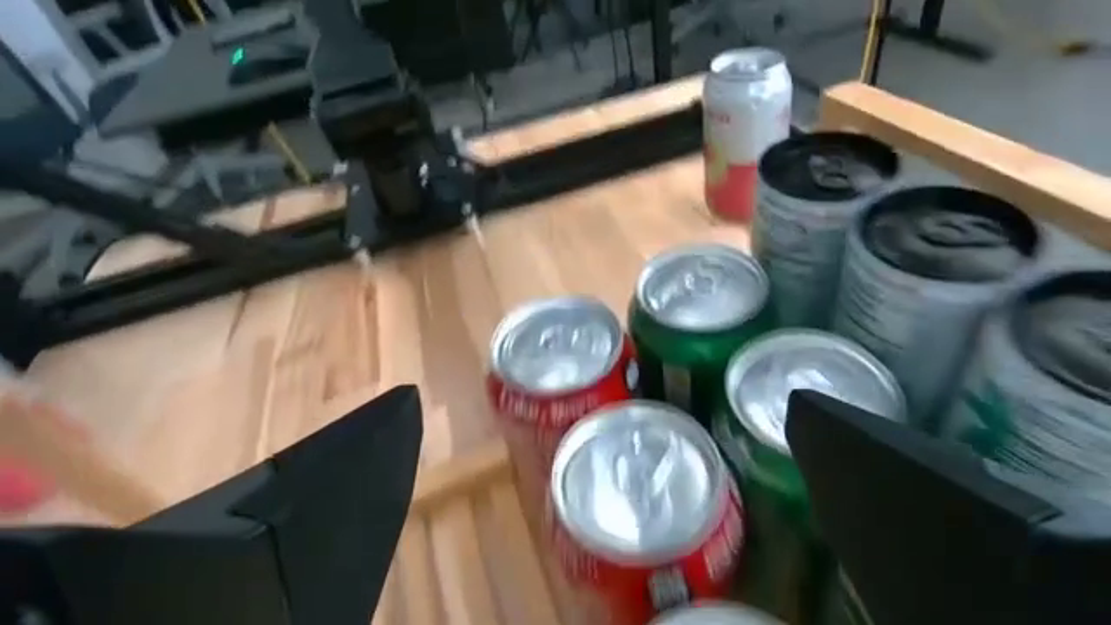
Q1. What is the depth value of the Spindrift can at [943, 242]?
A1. approx. 18.2cm

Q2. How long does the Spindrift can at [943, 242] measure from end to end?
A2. approx. 6.7cm

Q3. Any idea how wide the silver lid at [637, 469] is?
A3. approx. 5.4cm

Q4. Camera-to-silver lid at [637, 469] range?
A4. approx. 17.6cm

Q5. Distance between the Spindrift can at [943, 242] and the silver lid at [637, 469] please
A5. approx. 12.4cm

